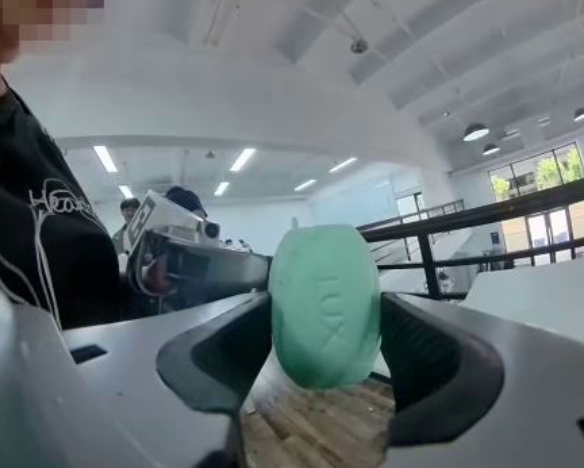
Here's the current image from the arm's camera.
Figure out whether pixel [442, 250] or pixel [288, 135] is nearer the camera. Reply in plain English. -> Pixel [288, 135] is nearer the lens.
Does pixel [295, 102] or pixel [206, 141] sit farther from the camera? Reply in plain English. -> That's pixel [295, 102].
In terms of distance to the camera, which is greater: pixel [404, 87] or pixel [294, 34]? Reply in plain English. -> Pixel [404, 87], it's more distant.
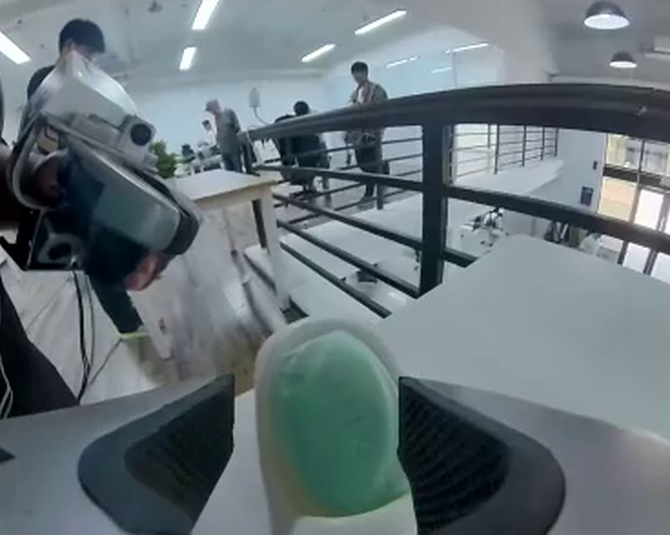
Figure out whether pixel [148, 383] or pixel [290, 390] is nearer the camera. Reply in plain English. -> Pixel [290, 390] is nearer the lens.
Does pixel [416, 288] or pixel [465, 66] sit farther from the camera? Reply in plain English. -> That's pixel [465, 66].
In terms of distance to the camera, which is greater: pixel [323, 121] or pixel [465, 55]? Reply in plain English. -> Pixel [465, 55], it's more distant.
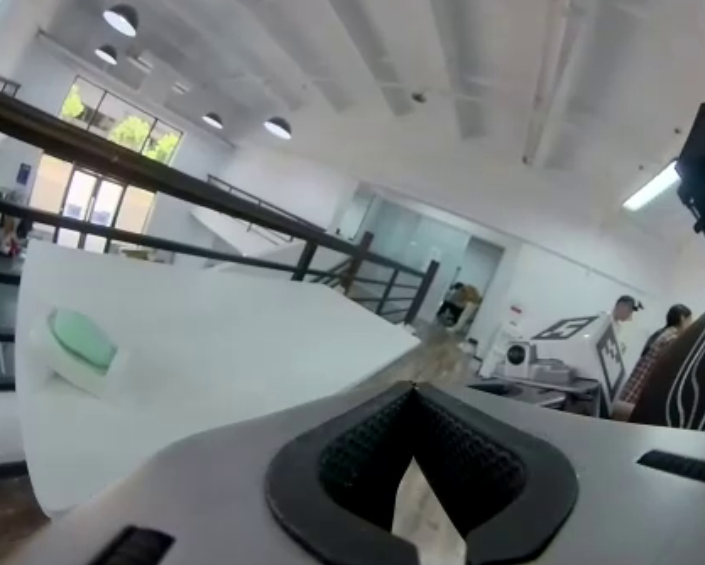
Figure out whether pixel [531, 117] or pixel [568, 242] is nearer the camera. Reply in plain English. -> Pixel [531, 117] is nearer the lens.
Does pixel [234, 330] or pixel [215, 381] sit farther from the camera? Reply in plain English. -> That's pixel [234, 330].
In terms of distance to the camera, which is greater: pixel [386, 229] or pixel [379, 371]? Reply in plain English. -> Pixel [386, 229], it's more distant.
